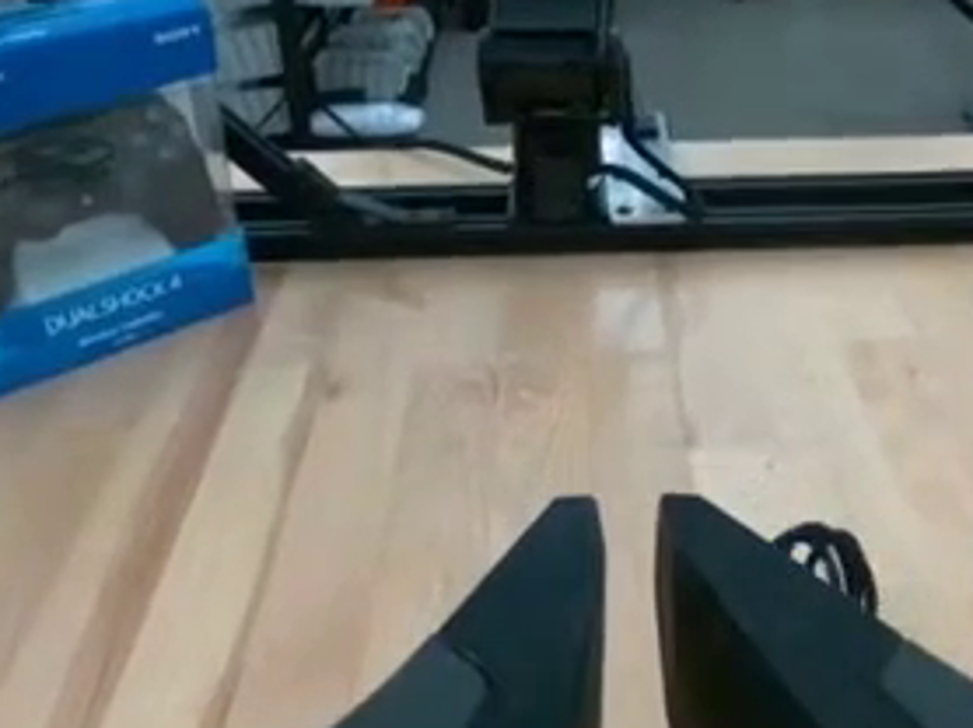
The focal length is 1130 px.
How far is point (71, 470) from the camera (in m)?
0.55
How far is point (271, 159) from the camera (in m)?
0.70
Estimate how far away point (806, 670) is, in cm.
6.9
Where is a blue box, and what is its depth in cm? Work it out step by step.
Location: (36, 110)
Edge pixels: (16, 11), (127, 343)
Size in pixels = √((127 − 16)² + (343 − 11)²) = 350 px
Real size ≈ 18.5 cm
Depth = focal length × real size / size in pixels = 1130 × 18.5 / 350 = 59.7 cm
